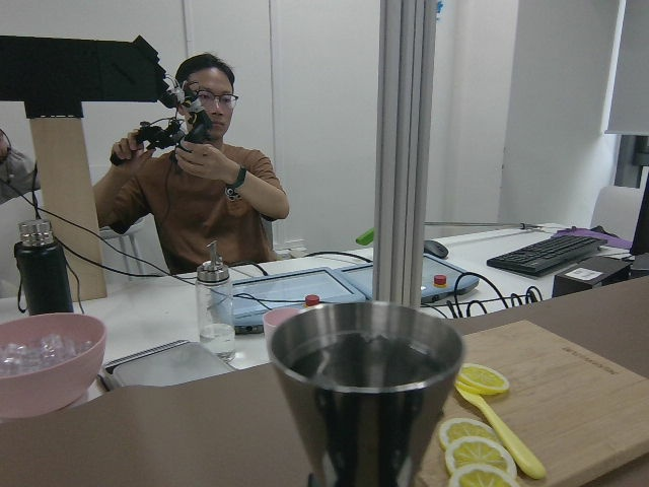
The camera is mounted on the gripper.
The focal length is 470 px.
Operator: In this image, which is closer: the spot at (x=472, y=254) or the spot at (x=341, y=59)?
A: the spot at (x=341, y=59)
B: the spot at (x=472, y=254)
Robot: B
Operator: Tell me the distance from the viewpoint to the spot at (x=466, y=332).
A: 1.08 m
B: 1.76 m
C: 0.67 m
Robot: C
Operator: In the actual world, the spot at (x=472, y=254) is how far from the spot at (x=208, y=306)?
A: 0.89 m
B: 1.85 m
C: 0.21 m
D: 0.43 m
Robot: A
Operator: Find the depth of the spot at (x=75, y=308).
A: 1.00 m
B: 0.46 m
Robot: A
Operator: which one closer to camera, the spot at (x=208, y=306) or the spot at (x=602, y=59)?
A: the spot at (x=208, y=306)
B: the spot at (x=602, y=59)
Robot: A
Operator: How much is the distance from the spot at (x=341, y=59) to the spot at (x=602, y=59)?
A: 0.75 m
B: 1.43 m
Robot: B
